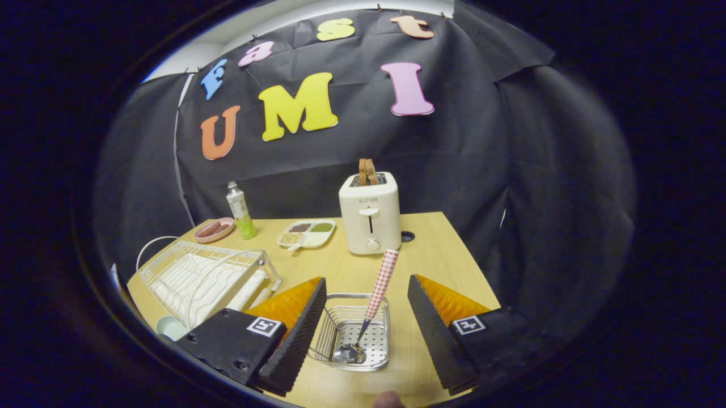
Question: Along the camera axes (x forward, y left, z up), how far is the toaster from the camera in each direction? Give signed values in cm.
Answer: 33.7, -0.2, 1.5

